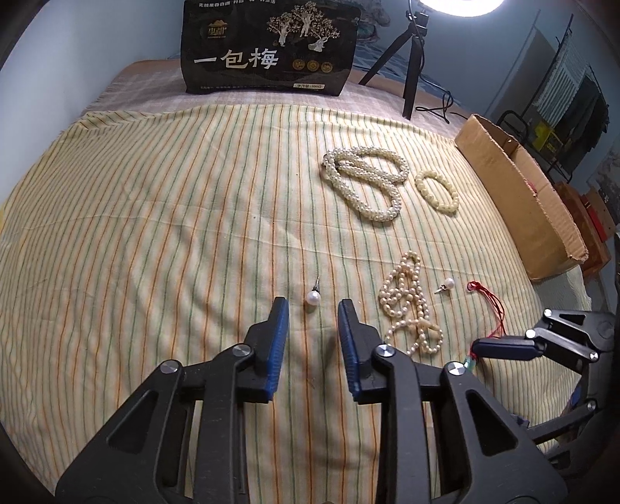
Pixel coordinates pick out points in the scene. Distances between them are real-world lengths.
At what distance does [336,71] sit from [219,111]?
18.2 cm

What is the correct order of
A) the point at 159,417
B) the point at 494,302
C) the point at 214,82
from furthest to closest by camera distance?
1. the point at 214,82
2. the point at 494,302
3. the point at 159,417

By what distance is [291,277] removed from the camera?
14.2 cm

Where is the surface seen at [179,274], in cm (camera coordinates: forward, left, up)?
(12.6, 7.7, -1.8)

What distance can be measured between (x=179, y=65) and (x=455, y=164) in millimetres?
514

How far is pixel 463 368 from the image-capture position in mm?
62

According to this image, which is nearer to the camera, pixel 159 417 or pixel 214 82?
pixel 159 417

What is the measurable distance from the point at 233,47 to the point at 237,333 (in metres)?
0.323

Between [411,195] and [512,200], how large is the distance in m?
0.154

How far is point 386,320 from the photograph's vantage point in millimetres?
139

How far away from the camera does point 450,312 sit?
0.492ft

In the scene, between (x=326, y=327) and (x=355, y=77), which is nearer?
(x=326, y=327)

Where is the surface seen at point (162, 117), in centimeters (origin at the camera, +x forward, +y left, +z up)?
(19.9, 16.3, 14.0)

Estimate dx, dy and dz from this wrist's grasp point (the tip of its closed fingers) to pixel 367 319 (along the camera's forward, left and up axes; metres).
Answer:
(0.007, -0.035, -0.011)

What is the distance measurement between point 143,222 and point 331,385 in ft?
0.518

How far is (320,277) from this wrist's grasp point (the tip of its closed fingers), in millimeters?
22

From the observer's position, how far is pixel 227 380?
0.062 metres

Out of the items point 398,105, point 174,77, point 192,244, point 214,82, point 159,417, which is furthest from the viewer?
point 398,105

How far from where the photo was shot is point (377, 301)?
14.5 cm

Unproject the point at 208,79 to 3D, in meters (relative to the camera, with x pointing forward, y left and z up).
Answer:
(0.241, 0.135, 0.220)

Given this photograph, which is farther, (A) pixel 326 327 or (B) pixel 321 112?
(B) pixel 321 112

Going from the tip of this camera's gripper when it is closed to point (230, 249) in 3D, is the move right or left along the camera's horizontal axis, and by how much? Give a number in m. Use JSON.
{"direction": "left", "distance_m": 0.049}

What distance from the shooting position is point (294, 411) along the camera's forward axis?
102mm

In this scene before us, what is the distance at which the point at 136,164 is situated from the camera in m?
0.160

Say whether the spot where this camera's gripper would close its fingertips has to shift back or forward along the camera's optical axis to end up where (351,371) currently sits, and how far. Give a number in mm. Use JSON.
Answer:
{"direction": "back", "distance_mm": 57}

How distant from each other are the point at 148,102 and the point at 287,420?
375 mm

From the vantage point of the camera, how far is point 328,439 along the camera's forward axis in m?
0.096
